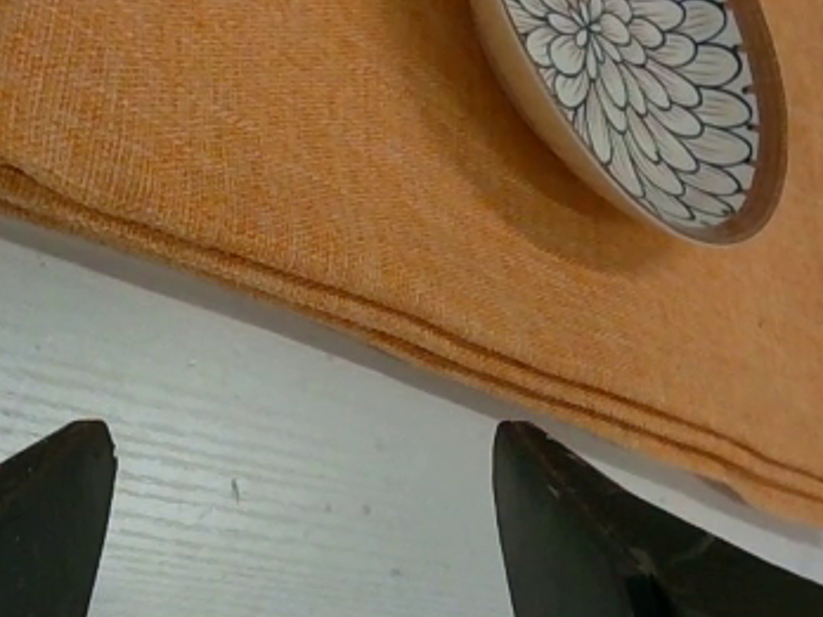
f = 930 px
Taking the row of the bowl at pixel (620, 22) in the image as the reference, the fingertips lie below it.
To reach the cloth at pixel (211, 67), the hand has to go left.
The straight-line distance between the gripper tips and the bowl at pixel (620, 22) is 31.3 centimetres.
